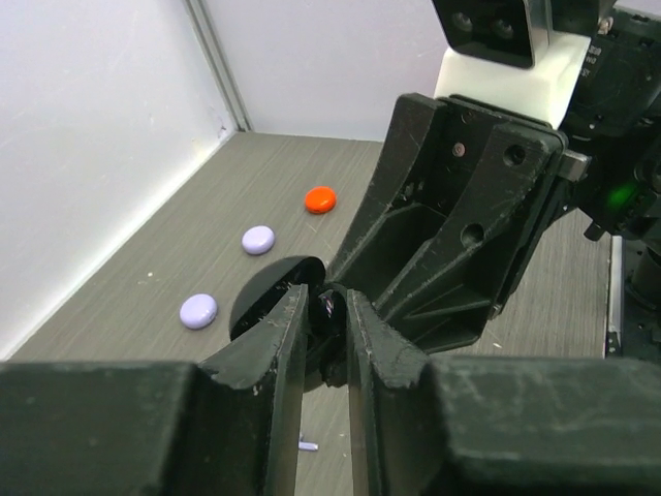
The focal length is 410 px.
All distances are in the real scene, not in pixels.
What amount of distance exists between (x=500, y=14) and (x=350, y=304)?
0.383 feet

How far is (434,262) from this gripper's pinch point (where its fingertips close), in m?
0.05

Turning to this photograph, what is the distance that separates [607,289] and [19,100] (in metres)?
0.78

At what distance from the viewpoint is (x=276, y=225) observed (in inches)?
25.09

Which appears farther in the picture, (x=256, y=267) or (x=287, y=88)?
(x=287, y=88)

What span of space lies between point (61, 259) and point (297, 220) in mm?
380

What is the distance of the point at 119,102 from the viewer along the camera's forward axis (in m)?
0.68

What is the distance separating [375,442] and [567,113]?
21.0 cm

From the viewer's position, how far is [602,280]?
44.9 centimetres

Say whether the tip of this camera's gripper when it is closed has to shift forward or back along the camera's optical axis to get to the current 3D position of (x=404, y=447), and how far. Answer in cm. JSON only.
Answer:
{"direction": "back", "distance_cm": 10.2}

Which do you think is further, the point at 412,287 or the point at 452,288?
the point at 452,288

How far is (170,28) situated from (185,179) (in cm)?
27.5

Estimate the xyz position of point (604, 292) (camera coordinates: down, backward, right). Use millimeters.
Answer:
(47, -439, 300)

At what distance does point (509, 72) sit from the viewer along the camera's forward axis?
0.17 meters

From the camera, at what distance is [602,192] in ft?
0.81

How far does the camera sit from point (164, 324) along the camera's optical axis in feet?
1.78

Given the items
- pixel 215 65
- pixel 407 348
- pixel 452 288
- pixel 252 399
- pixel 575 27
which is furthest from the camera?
pixel 215 65

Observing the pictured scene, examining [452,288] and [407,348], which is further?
[452,288]

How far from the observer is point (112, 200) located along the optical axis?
693 millimetres

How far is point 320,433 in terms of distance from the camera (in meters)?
0.40

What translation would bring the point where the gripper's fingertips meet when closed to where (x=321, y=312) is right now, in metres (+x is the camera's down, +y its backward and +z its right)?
(0.006, -0.001, -0.001)

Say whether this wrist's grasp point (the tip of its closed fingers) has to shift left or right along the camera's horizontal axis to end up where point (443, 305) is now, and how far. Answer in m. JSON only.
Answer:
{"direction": "right", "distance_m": 0.051}

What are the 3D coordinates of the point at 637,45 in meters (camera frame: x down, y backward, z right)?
(-0.092, -0.182, 0.139)

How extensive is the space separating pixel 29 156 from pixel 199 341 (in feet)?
1.21

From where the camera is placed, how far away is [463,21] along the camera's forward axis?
15.9 cm

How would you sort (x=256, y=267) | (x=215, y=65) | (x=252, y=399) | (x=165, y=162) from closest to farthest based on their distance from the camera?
(x=252, y=399) → (x=256, y=267) → (x=165, y=162) → (x=215, y=65)

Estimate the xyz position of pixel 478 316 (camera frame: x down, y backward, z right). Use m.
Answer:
(0.031, -0.187, 0.068)
